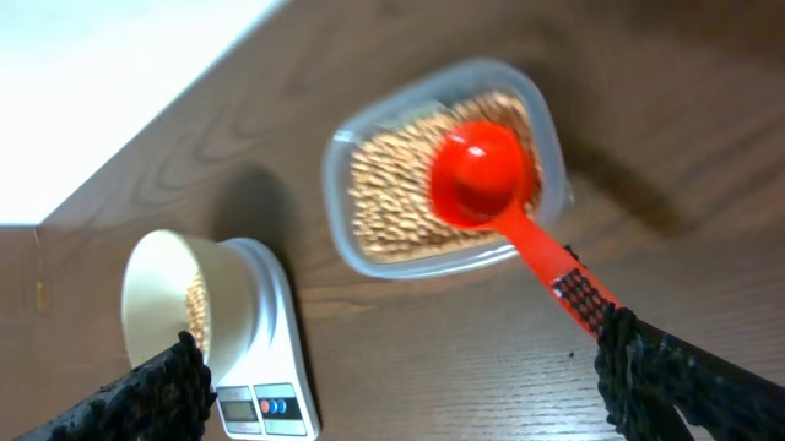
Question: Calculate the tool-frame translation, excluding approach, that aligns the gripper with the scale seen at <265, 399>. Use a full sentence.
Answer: To center the scale seen at <265, 399> on the tool axis, the gripper moves 13.2 cm to the left and 27.9 cm down.

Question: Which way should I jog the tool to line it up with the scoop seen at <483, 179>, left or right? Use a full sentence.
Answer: The scoop seen at <483, 179> is positioned to the gripper's right.

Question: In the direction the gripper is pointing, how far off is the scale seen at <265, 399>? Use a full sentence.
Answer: Depth-wise, along the approach, the scale seen at <265, 399> lies in front of the fingers by 23.0 cm.

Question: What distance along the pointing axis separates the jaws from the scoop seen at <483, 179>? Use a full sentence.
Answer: For the fingertips to be even with the scoop seen at <483, 179>, the arm must advance 17.3 cm.

